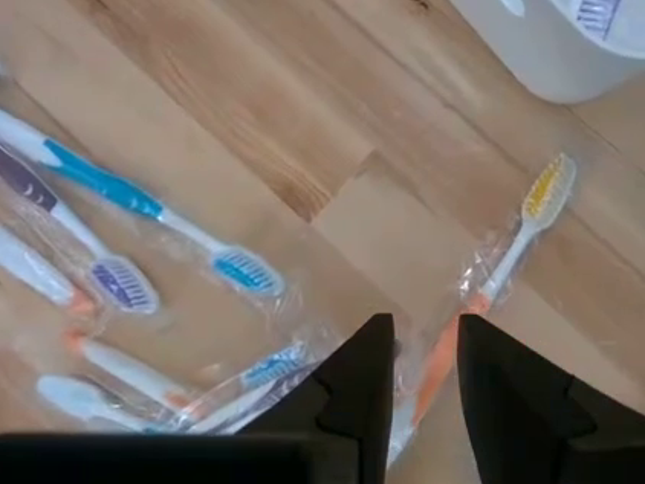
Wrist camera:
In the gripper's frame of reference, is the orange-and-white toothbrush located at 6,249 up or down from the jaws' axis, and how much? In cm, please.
down: 2.3 centimeters

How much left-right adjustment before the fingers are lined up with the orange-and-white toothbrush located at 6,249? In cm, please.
left: 18.2 centimeters

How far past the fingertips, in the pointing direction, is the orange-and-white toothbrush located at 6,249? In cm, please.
11.5 centimeters

